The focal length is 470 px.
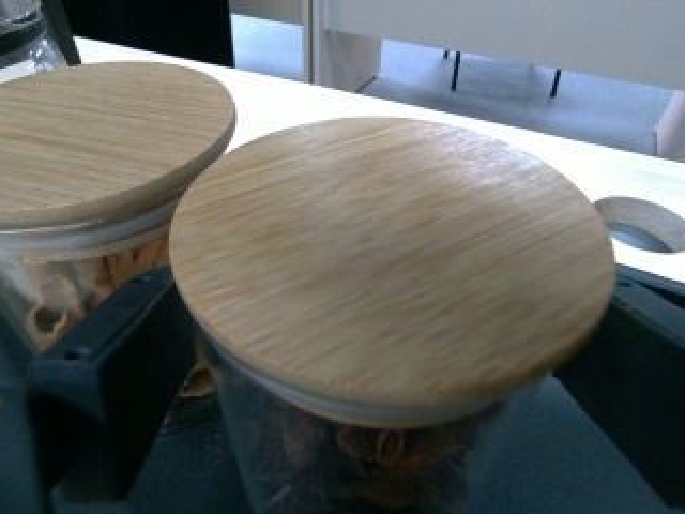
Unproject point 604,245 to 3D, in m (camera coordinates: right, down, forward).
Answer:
(0.038, -0.002, 0.068)

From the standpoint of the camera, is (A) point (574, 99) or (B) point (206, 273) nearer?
(B) point (206, 273)

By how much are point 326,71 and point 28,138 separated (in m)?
1.743

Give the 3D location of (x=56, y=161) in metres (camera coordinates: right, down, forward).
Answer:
(-0.056, -0.019, 0.089)

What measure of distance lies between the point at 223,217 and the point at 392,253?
0.084ft

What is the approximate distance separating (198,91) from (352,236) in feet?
0.231

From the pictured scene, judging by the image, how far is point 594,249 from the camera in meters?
0.068

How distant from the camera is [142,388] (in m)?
0.071

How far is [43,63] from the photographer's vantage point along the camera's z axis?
0.422 ft

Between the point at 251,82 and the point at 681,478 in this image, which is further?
the point at 251,82

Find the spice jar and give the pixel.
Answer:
(379, 429)

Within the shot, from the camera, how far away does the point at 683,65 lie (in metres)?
1.309

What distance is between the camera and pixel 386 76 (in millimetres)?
2201

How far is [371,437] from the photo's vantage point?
6.2cm

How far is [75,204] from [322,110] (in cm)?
29.5

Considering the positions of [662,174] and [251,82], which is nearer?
[662,174]

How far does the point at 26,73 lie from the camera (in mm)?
124

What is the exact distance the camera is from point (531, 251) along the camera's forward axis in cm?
6.7
